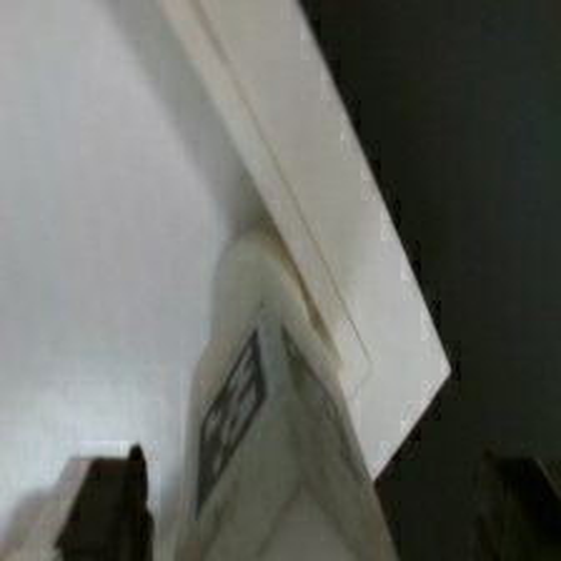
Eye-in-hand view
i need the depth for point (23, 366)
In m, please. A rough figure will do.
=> 0.14 m.
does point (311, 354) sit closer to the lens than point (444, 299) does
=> Yep.
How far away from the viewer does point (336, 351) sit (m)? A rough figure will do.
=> 0.13 m.
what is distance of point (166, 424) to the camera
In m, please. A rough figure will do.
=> 0.15 m.
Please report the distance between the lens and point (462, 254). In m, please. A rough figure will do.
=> 0.16 m.
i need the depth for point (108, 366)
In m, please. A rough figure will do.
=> 0.14 m.
